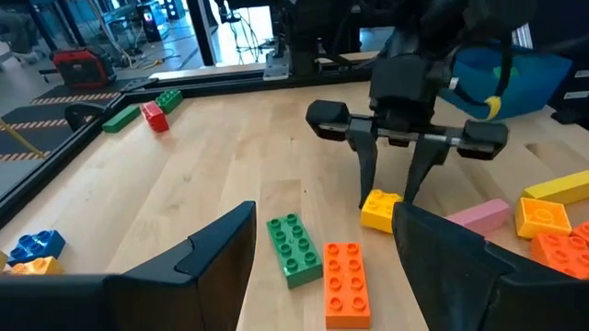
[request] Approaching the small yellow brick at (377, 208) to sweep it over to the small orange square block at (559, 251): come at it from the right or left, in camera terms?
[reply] Left.
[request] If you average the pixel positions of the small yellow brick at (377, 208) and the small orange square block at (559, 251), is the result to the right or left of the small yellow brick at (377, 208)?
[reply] Right.
